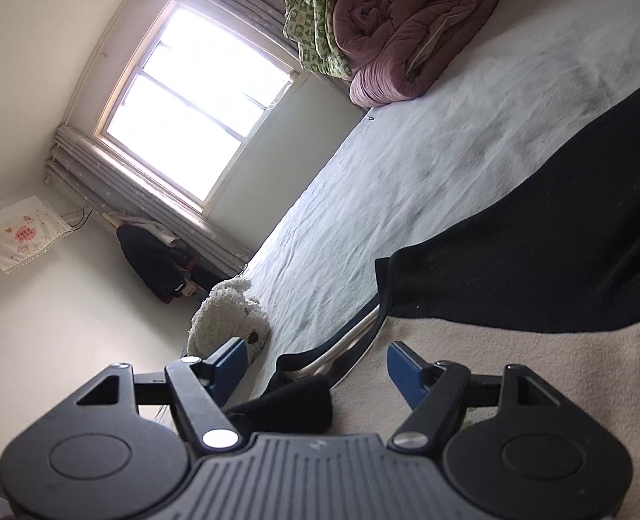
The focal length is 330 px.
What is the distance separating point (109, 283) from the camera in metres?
2.18

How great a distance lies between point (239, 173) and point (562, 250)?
2493mm

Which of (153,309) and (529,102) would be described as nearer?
(529,102)

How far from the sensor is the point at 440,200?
0.952ft

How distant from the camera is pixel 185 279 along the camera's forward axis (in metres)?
2.40

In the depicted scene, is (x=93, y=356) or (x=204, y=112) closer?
(x=93, y=356)

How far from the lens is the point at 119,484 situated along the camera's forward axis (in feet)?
0.12

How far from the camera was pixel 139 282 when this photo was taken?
7.884 ft

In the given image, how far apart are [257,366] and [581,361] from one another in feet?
1.41

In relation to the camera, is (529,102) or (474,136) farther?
(474,136)

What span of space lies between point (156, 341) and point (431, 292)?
240.6 centimetres

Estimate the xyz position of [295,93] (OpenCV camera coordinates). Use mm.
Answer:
(-171, -1204, 2136)

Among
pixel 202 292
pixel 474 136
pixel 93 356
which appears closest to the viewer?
pixel 474 136

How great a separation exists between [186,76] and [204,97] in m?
0.26

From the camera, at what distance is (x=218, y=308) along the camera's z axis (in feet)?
1.59

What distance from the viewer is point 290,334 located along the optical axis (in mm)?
401

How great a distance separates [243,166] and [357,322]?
233.2cm

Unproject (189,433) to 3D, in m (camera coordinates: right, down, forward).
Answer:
(-0.028, 0.037, 0.059)

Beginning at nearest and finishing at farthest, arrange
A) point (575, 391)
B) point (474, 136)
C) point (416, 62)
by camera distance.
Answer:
point (575, 391), point (474, 136), point (416, 62)

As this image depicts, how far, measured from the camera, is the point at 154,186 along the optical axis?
7.949 feet

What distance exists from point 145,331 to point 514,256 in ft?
8.16

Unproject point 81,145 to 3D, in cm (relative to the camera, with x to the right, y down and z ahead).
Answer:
(-208.5, -101.7, 215.0)

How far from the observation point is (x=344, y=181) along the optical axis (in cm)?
75.2
